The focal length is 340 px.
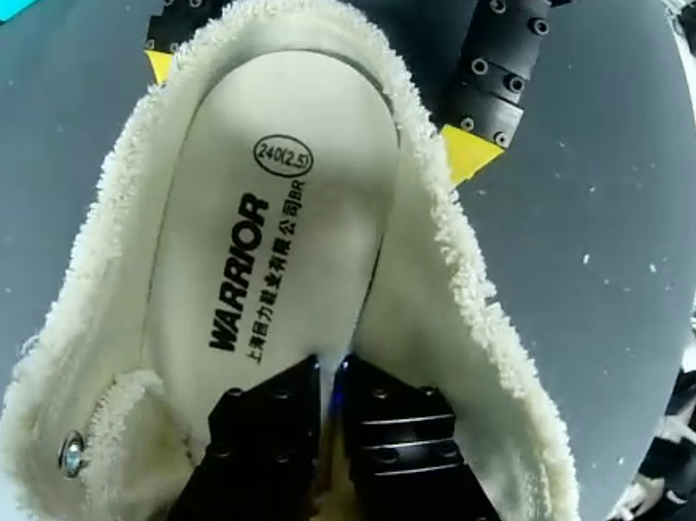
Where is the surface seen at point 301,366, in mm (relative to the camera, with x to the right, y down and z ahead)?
(-14, 32, 99)

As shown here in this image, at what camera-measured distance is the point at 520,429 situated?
0.058 metres

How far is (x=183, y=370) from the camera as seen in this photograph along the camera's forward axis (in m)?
0.095

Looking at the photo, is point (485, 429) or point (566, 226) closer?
point (485, 429)

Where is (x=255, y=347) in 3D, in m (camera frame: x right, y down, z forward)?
(-0.029, 0.028, 0.103)

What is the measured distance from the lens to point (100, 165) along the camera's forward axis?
0.370 feet

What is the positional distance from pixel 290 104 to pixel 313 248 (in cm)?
4.4

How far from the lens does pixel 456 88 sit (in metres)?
0.081

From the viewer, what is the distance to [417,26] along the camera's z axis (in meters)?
0.110

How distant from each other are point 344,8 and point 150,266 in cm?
9.1

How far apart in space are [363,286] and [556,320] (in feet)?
0.295

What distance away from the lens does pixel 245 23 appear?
2.67 inches

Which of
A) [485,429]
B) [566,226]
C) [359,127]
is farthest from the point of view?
[566,226]

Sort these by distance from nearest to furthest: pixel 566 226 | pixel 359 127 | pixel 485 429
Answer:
1. pixel 485 429
2. pixel 359 127
3. pixel 566 226

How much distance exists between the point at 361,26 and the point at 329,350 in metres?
0.095

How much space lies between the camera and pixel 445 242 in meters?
0.075

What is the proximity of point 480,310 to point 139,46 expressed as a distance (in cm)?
16.7

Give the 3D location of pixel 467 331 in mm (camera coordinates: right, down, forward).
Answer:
(27, 16, 70)

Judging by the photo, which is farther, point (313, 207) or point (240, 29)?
point (313, 207)

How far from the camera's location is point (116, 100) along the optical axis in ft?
0.360

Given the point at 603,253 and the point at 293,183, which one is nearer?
the point at 293,183

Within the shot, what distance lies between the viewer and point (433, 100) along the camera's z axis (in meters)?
0.114

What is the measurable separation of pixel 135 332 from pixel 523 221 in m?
0.141
